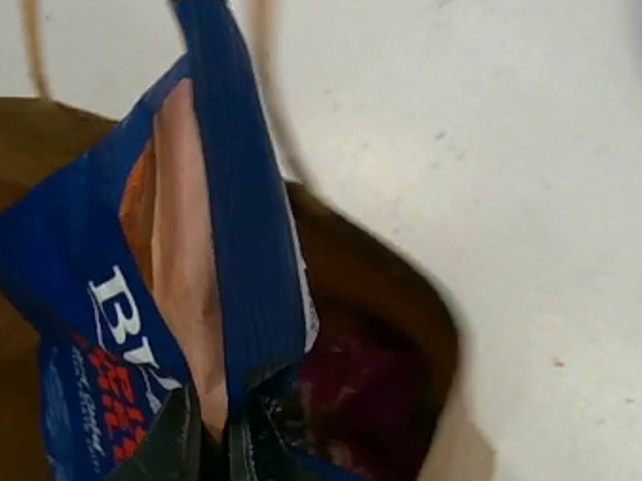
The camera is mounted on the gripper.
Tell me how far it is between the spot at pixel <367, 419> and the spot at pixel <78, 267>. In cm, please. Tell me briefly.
distance from the spot at pixel <367, 419> to the spot at pixel <78, 267> is roughly 23.2 cm
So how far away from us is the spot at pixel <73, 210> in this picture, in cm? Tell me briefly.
The estimated depth of the spot at pixel <73, 210> from the camera is 16.9 cm.
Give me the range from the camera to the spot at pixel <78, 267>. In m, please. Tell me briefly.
The spot at pixel <78, 267> lies at roughly 0.168 m from the camera.
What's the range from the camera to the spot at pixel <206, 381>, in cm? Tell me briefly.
The spot at pixel <206, 381> is at a depth of 12.6 cm.
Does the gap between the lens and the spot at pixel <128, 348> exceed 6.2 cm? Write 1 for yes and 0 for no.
1
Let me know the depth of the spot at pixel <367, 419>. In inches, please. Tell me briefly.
The distance between the lens and the spot at pixel <367, 419> is 14.5 in.
